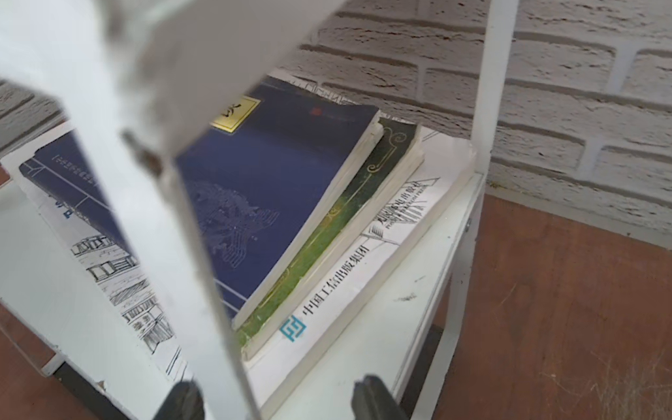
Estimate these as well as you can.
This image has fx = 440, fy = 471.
Tell me which of the spot at (125, 376) and the spot at (449, 234) is more distant from the lens.
Answer: The spot at (449, 234).
Less than 10 inches from the camera: is that where the spot at (631, 132) is?
Answer: No.
Taking depth into account, what's the distance between the spot at (667, 137) and the spot at (113, 302) in inches? A rough figure will do. Spell it out.
Answer: Nineteen inches.
Range to the spot at (358, 279) in inches? A rough figure will do. Spell it out.
Answer: Eight inches.
Check whether the spot at (667, 137) lies at a greater depth than the spot at (113, 302).
Answer: Yes.
distance camera the spot at (520, 140)
I need it in inches. A rough figure will do. Spell it out.
Answer: Twenty inches.
